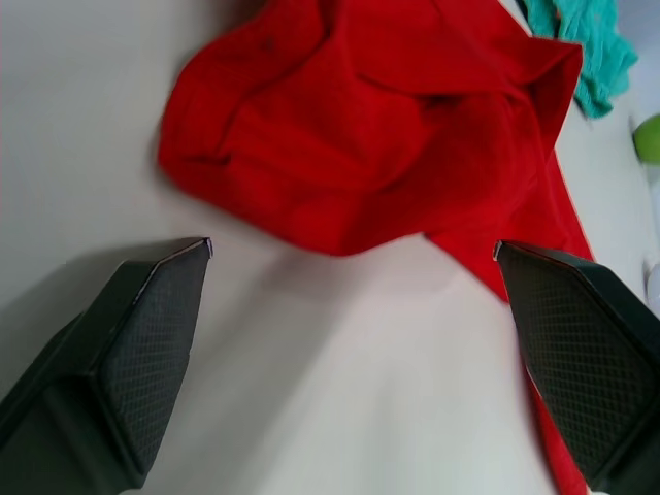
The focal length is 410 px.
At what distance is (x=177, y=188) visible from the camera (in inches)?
3.72

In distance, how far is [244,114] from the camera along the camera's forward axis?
0.327 ft

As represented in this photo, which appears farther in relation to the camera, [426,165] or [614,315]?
[426,165]

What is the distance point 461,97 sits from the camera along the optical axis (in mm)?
161

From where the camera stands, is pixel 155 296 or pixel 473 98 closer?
pixel 155 296

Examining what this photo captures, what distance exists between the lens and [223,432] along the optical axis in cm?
9.3

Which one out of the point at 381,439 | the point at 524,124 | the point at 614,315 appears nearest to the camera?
the point at 614,315

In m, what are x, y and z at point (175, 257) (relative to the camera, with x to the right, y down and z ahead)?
(-0.030, 0.002, 0.077)

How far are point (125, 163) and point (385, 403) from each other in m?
0.10

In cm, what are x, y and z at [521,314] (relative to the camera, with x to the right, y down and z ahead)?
(4.3, 1.6, 9.0)

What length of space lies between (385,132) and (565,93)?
17.4cm

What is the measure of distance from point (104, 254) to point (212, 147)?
0.03 m

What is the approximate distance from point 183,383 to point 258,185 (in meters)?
0.05

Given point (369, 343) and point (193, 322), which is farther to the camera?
point (369, 343)

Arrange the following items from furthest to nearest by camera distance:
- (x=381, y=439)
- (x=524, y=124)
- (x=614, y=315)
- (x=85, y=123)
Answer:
(x=524, y=124) → (x=381, y=439) → (x=85, y=123) → (x=614, y=315)

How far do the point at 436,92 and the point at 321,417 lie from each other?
0.12 meters

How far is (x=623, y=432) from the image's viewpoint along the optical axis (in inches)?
2.34

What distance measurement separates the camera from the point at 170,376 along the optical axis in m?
0.07

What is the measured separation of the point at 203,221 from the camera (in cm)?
9.8

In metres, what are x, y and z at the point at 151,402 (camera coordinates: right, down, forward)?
(-0.030, 0.027, 0.067)

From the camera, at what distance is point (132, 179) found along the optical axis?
0.09 m

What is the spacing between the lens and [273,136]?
0.344 ft

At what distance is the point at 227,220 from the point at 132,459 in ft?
0.18
